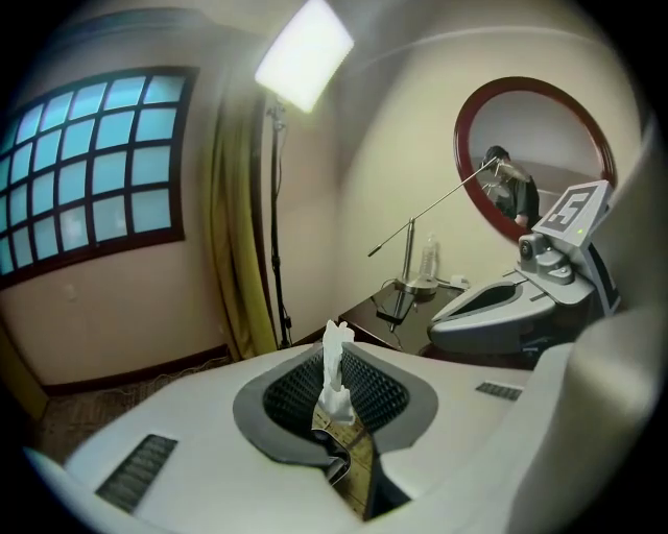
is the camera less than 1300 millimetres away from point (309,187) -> yes
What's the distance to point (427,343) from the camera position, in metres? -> I'd say 0.326 metres.
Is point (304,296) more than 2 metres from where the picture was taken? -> no
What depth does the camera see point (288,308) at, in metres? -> Depth: 1.048 metres.
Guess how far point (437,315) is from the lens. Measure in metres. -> It's about 0.125 metres away.
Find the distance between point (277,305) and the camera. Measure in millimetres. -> About 936 millimetres.
